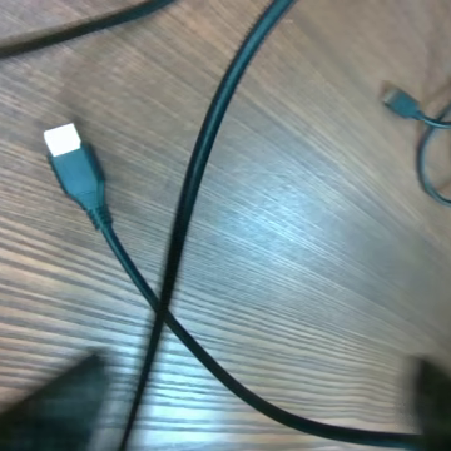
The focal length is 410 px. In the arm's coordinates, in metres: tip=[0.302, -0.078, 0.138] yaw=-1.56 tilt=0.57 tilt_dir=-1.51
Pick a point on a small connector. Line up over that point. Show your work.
Small connector: at (402, 104)
Going straight down, the gripper lands at: (105, 184)
Gap right in the image ≈ 0.223 m
Gap up in the image ≈ 0.027 m
Image right, in the arm's axes = (cos(yaw), sin(yaw)) = (cos(-1.56), sin(-1.56)) = (0.011, -1.000)
Image up, in the arm's axes = (-sin(yaw), cos(yaw)) = (1.000, 0.011)
Move = gap right × image right + gap up × image up = 0.223 × (0.011, -1.000) + 0.027 × (1.000, 0.011) = (0.029, -0.223) m
New position = tip + move = (0.302, -0.078) + (0.029, -0.223) = (0.331, -0.301) m
Distance to move = √(0.029² + (-0.223)²) = 0.225 m
Lined up before moving (within 0.02 m)? 0.225 ≥ 0.02, so no
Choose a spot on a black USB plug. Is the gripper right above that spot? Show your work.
Black USB plug: at (73, 160)
Going straight down, the gripper lands at: (105, 184)
Gap right in the image ≈ -0.015 m
Gap up in the image ≈ 0.018 m
Image right, in the arm's axes = (cos(yaw), sin(yaw)) = (cos(-1.56), sin(-1.56)) = (0.011, -1.000)
Image up, in the arm's axes = (-sin(yaw), cos(yaw)) = (1.000, 0.011)
Move = gap right × image right + gap up × image up = -0.015 × (0.011, -1.000) + 0.018 × (1.000, 0.011) = (0.018, 0.015) m
New position = tip + move = (0.302, -0.078) + (0.018, 0.015) = (0.320, -0.063) m
Distance to move = √(0.018² + 0.015²) = 0.023 m
Lined up (within 0.02 m)? 0.023 ≥ 0.02, so no
